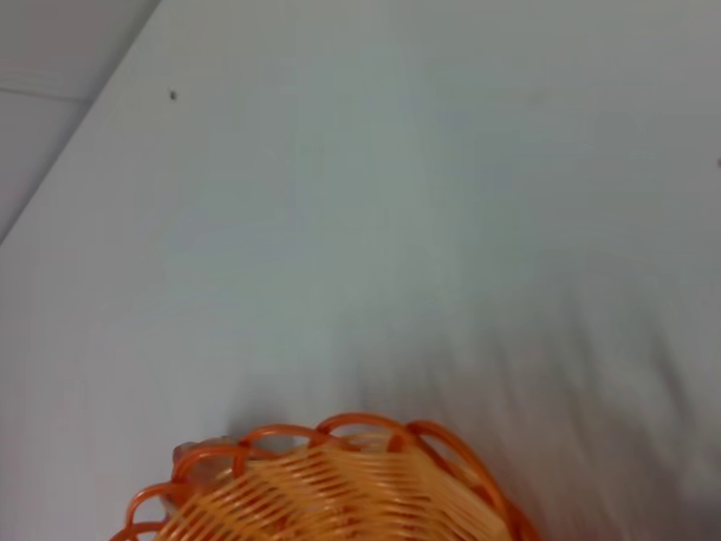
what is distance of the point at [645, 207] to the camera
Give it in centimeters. 18.8 centimetres
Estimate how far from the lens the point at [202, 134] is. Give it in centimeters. 38.0 centimetres
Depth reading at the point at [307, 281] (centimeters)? 30.7 centimetres
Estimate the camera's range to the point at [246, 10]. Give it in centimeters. 34.5 centimetres
